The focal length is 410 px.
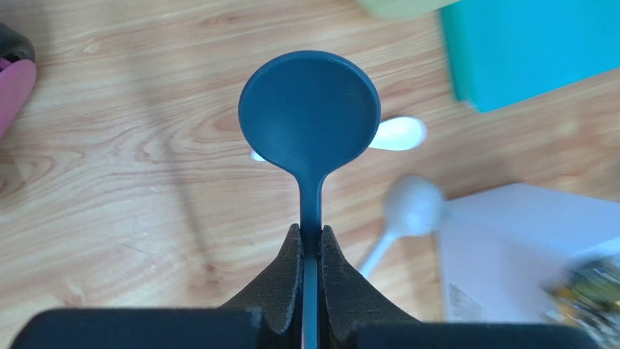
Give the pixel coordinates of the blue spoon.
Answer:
(310, 115)

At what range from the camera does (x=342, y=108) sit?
129 mm

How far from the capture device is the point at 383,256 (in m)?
0.330

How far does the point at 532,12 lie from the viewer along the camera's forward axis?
0.305 m

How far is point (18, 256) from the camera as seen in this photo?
259 millimetres

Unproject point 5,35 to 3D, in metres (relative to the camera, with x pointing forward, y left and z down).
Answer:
(0.204, 0.152, -0.070)

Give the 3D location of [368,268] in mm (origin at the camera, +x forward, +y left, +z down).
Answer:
(325, -47, 76)

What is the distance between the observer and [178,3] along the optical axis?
0.851 feet

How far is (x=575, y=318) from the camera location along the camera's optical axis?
212mm

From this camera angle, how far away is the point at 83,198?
0.865ft

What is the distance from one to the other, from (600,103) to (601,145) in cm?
3.8

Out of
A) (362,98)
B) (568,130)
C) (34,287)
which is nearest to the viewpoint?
(362,98)

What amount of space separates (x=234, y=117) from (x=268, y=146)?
15.7cm

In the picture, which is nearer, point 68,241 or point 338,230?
point 68,241

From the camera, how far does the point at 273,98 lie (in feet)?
0.418

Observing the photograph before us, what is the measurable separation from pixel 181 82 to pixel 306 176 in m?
0.170

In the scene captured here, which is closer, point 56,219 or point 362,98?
point 362,98

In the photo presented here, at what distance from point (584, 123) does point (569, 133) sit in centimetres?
1.7
